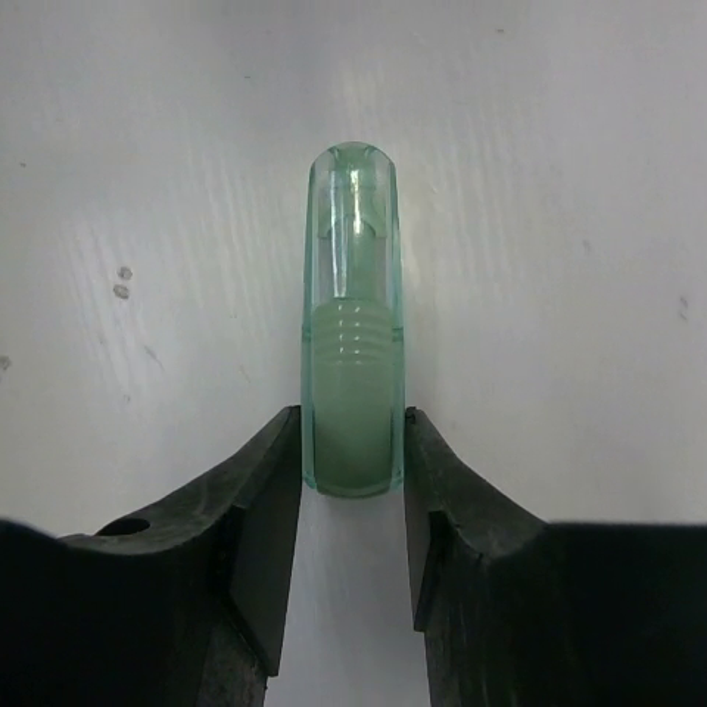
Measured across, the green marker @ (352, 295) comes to 2.5 cm.
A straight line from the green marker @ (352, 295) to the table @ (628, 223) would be 8.4 cm long.
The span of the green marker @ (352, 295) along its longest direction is 8.9 cm.
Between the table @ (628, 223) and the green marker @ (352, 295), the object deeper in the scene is the table.
